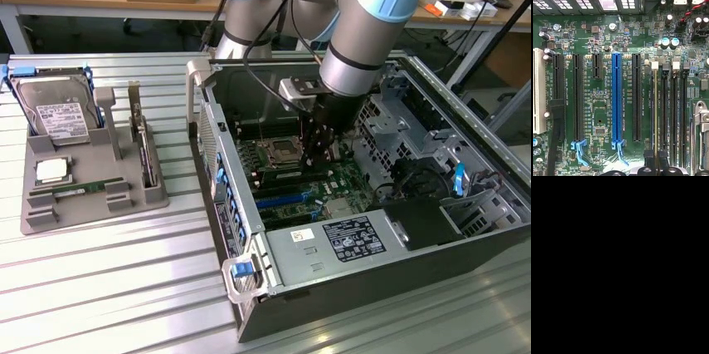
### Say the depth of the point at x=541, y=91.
8.1 inches.

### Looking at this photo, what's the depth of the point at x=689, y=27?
7.6 inches.

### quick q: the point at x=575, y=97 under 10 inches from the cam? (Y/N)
Y.

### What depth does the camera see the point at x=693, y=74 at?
7.5 inches.

